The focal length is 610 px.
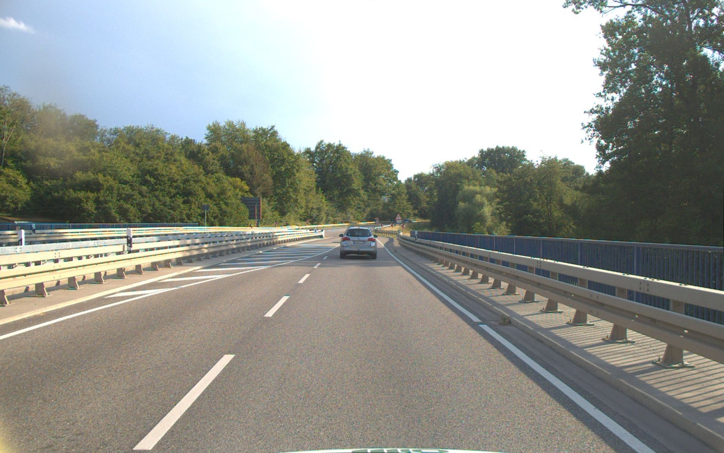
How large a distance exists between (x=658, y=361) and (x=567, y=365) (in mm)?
933

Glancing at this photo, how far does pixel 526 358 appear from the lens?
23.2 feet

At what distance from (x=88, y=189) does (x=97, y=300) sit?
6717cm

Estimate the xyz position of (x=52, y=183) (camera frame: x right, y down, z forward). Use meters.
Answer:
(-37.61, -4.46, 72.63)

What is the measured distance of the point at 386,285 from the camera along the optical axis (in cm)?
1603

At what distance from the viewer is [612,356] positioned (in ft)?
22.4

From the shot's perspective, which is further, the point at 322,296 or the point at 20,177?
the point at 20,177

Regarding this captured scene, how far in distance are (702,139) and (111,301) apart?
1883 inches

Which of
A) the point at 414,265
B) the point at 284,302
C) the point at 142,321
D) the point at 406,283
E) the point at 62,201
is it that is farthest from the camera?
the point at 62,201

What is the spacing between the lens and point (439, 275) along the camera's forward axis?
60.7ft

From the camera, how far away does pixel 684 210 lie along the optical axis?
146ft

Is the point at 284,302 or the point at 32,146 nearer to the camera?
the point at 284,302

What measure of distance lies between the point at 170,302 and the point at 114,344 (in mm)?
4318

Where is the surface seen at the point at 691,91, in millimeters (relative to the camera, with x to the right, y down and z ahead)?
(26299, -10190, 49435)

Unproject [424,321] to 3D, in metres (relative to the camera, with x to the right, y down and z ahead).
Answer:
(0.92, 1.54, 9.97)

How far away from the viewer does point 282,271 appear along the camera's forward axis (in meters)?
20.3

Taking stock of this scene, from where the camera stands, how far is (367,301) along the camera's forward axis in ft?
41.4

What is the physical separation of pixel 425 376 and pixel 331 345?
6.30 ft

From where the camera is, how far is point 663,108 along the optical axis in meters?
48.1

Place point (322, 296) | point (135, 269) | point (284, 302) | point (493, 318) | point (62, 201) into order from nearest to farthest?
1. point (493, 318)
2. point (284, 302)
3. point (322, 296)
4. point (135, 269)
5. point (62, 201)

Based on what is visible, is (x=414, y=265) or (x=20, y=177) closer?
(x=414, y=265)

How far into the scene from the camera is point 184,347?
24.9ft

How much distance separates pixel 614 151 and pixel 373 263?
2836cm
